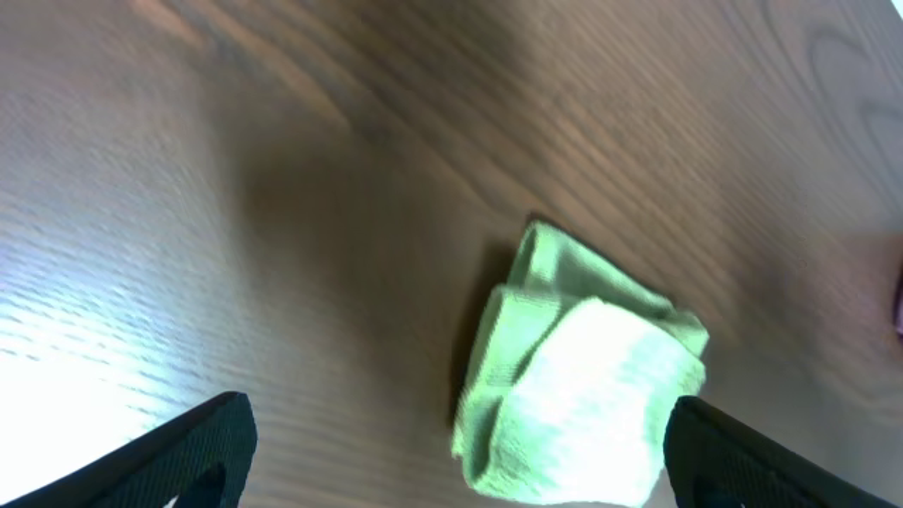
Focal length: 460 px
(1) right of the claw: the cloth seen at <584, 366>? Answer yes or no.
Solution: yes
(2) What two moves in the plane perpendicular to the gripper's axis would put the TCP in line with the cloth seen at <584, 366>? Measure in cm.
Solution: 6.4 cm to the right / 7.5 cm down
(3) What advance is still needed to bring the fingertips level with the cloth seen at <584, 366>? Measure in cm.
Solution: 10.7 cm
